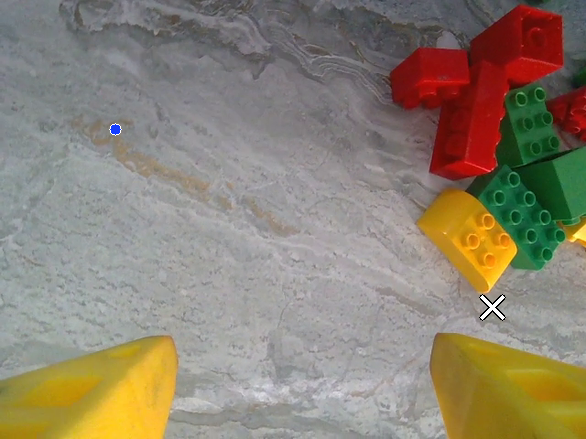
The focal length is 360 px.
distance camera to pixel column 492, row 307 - 9.1 in.
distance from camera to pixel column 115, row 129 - 7.0 in.
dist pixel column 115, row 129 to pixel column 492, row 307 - 9.7 in.
